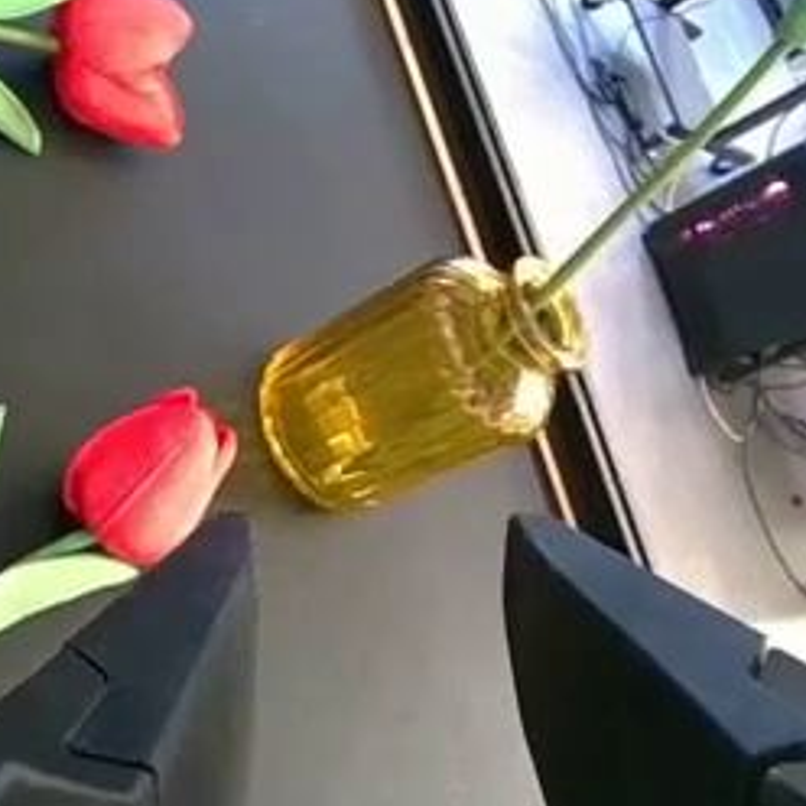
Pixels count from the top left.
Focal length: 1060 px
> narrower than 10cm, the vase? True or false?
true
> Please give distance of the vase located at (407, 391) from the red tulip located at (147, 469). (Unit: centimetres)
8.3cm
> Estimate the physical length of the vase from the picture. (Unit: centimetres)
10.3cm
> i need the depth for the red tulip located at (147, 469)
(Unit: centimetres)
25.6cm
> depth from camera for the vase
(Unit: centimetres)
30.2cm
